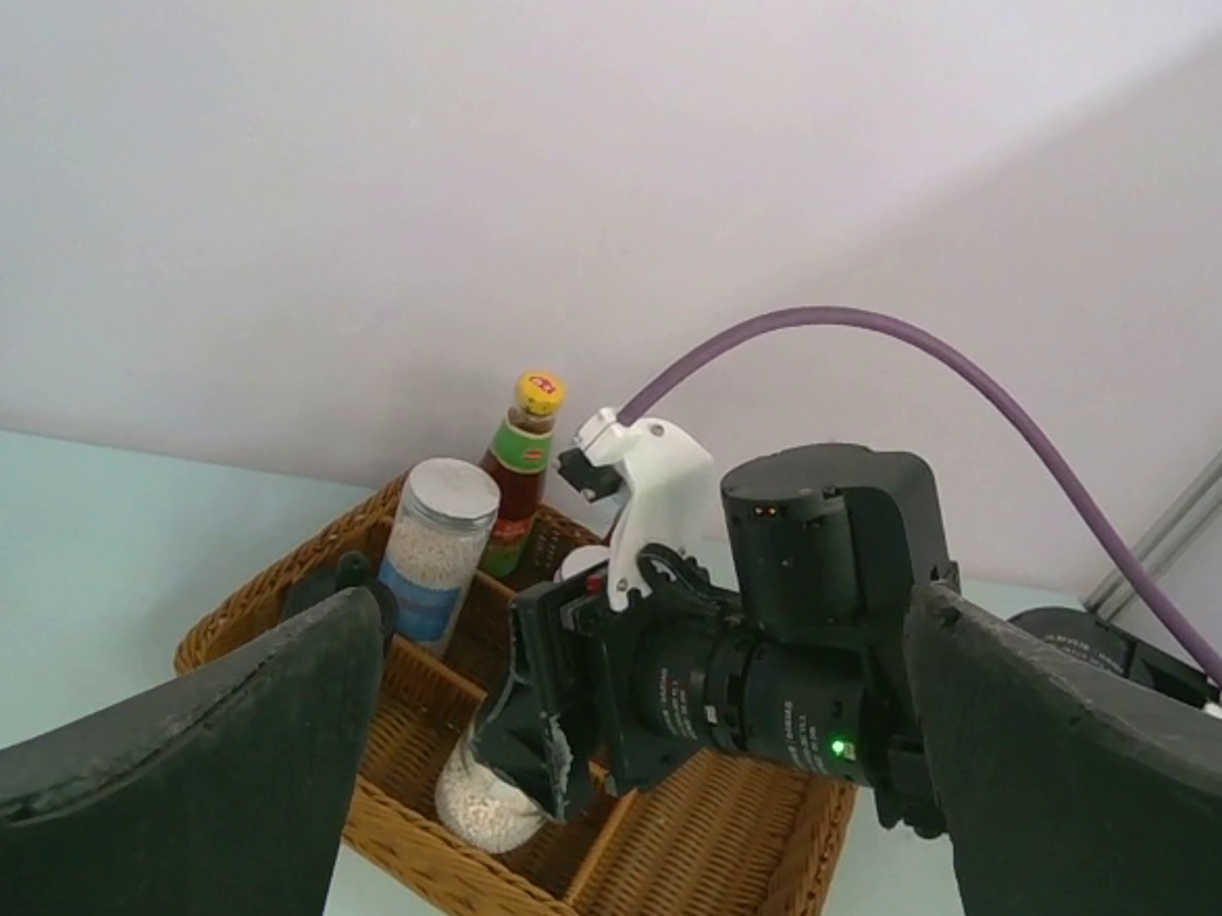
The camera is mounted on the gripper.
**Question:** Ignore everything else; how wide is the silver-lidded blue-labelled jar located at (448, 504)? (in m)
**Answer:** To grasp the silver-lidded blue-labelled jar located at (448, 504), the gripper must open about 0.055 m.

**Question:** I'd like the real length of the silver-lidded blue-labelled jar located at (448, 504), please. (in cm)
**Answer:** The actual length of the silver-lidded blue-labelled jar located at (448, 504) is close to 12.2 cm.

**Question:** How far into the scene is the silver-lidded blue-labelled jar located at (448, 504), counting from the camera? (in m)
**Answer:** The silver-lidded blue-labelled jar located at (448, 504) has a depth from the camera of 0.537 m.

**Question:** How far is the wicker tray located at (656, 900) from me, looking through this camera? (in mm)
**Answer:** The z-distance from the camera to the wicker tray located at (656, 900) is 550 mm.

